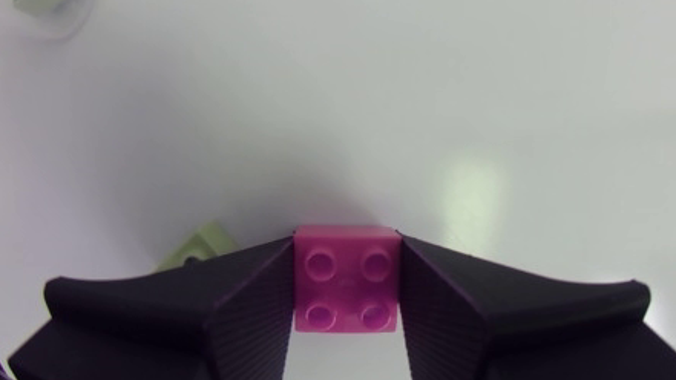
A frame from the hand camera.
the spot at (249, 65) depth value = 11 centimetres
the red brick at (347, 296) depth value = 10 centimetres
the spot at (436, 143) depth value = 12 centimetres
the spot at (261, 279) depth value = 7 centimetres
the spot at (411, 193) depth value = 12 centimetres
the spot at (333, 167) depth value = 12 centimetres
